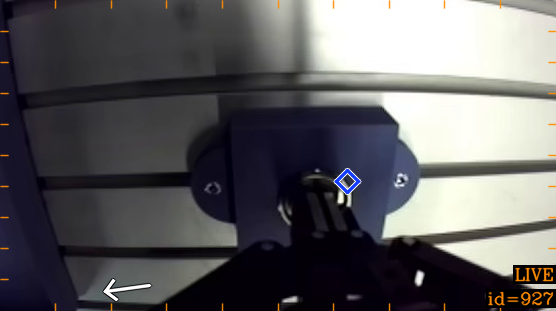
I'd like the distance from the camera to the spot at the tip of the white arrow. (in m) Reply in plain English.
From the viewpoint of this photo, the spot at the tip of the white arrow is 0.232 metres away.
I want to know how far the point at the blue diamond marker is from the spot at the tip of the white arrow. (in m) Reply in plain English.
Taking depth into account, the point at the blue diamond marker and the spot at the tip of the white arrow are 0.175 metres apart.
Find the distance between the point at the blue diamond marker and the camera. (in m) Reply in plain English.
Relative to the camera, the point at the blue diamond marker sits at a depth of 0.177 metres.
